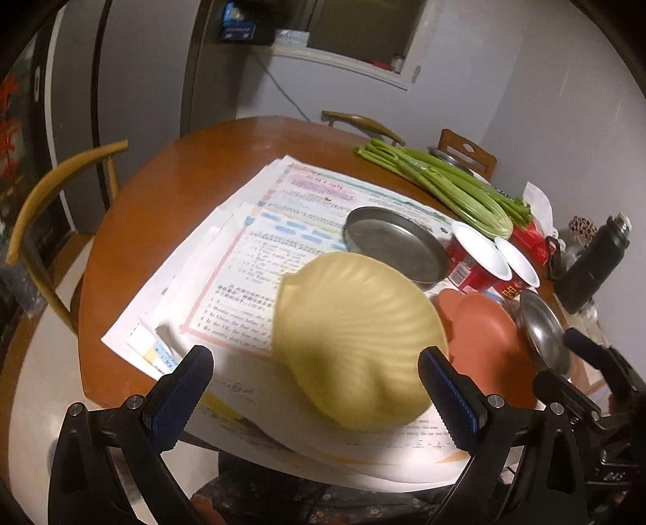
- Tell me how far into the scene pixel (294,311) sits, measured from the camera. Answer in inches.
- 7.5 in
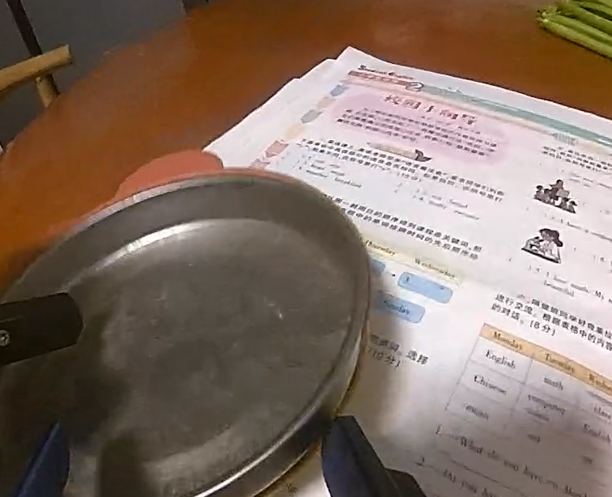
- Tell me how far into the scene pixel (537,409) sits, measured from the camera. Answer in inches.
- 6.1 in
